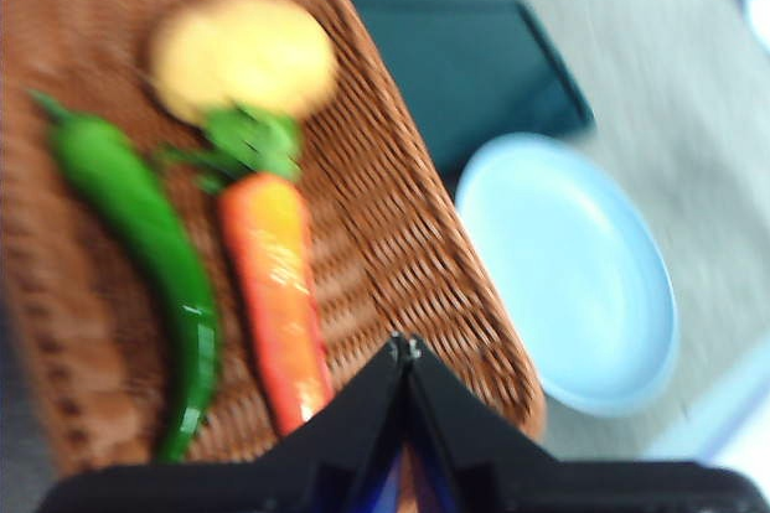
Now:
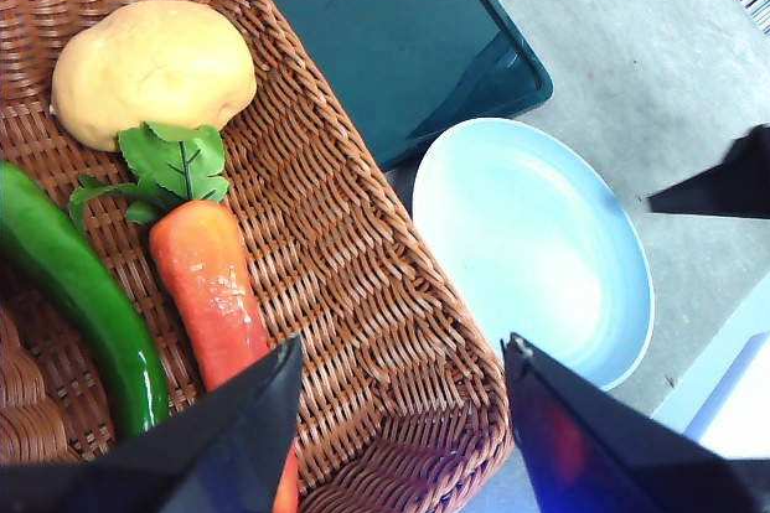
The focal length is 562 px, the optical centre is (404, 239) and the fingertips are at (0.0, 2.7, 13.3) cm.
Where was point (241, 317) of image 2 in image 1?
[296, 287]
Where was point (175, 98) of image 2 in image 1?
[260, 83]
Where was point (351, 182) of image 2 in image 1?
[406, 178]
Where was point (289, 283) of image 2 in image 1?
[335, 267]
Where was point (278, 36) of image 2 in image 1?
[357, 41]
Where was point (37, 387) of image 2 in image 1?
[101, 326]
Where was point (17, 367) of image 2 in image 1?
[88, 307]
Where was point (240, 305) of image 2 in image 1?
[296, 276]
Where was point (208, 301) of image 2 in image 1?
[267, 267]
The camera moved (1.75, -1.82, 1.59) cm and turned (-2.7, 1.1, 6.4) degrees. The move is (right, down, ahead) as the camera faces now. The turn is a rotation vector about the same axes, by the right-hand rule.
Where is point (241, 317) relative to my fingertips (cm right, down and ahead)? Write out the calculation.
In image 1: (296, 287)
Lens distortion: small
Corrected for the turn = (296, 287) rotated by (2.7, -1.1, -6.4) degrees = (290, 273)
Parallax in x = 290 - 241 = 49 px
Pixels from centre = 290 - 404 = -114 px
Depth = (focal length * move right - pixels from centre * move ahead) / parallax = (562 * 1.75 - (-114) * 1.59) / 49 = (983.5 - (-181.26)) / 49 = 1164.76 / 49 = 23.8 cm
Right of the camera = (x - centre x) * depth / focal length = (241 - 404) * 23.8 / 562 = -6.9 cm
Down from the camera = (y - centre y) * depth / focal length = (317 - 239) * 23.8 / 562 = 3.3 cm
From the fingertips = (right, down, depth) - fingertips = (-6.9, 3.3, 23.8) - (0.0, 2.7, 13.3) = (-6.9, 0.6, 10.5) cm
Between the fingers? no
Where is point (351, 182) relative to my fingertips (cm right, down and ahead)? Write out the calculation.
In image 1: (406, 178)
Lens distortion: small
Corrected for the turn = (406, 178) rotated by (2.7, -1.1, -6.4) degrees = (387, 152)
Parallax in x = 387 - 351 = 36 px
Pixels from centre = 387 - 404 = -17 px
Depth = (focal length * move right - pixels from centre * move ahead) / parallax = (562 * 1.75 - (-17) * 1.59) / 36 = (983.5 - (-27.03)) / 36 = 1010.53 / 36 = 28.1 cm
Right of the camera = (x - centre x) * depth / focal length = (351 - 404) * 28.1 / 562 = -2.7 cm
Down from the camera = (y - centre y) * depth / focal length = (182 - 239) * 28.1 / 562 = -2.9 cm
From the fingertips = (right, down, depth) - fingertips = (-2.7, -2.9, 28.1) - (0.0, 2.7, 13.3) = (-2.7, -5.6, 14.8) cm
Between the fingers? no
